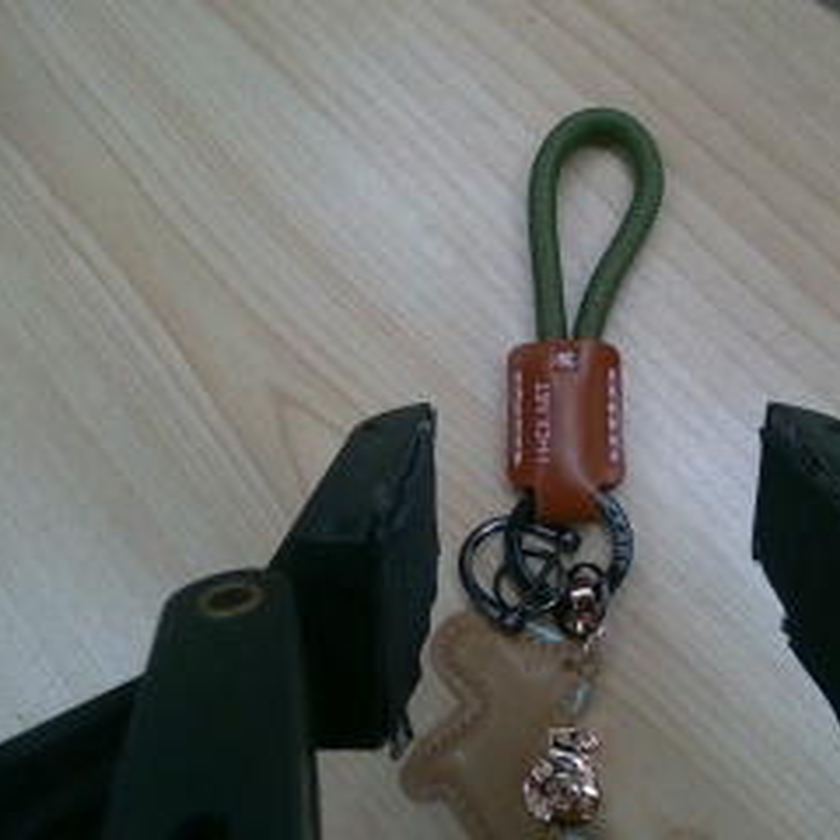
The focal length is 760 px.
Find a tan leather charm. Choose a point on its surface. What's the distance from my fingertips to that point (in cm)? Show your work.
Where the fingertips would meet: at (593, 477), depth ≈ 11.2 cm
Tan leather charm: at (565, 372), depth ≈ 16.6 cm
Forward = object depth − fingertip depth = 16.6 − 11.2 = 5.4 cm
Right of the fingertips ≈ -0.2 cm
Down from the fingertips ≈ -1.9 cm
Distance = √(forward² + right² + down²) = √(5.4² + (-0.2)² + (-1.9)²) = 5.7 cm
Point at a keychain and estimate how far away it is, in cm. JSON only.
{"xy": [502, 761], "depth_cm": 15.3}
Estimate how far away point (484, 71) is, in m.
0.20
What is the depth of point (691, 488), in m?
0.17
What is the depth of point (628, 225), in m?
0.18
